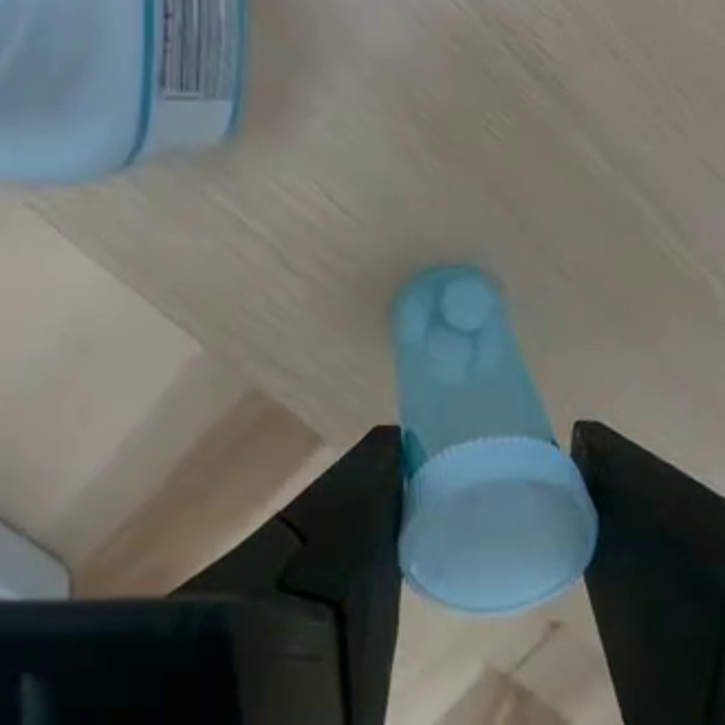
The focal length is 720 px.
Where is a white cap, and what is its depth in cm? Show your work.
Pixel: (501, 512)
Edges: (404, 525), (596, 525)
Size in the image = 596 - 404 = 192 px
Real size ≈ 2.3 cm
Distance = focal length × real size / size in the image = 720 × 2.3 / 192 = 8.6 cm
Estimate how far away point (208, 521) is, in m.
0.212
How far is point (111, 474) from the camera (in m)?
0.207
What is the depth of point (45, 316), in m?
0.191
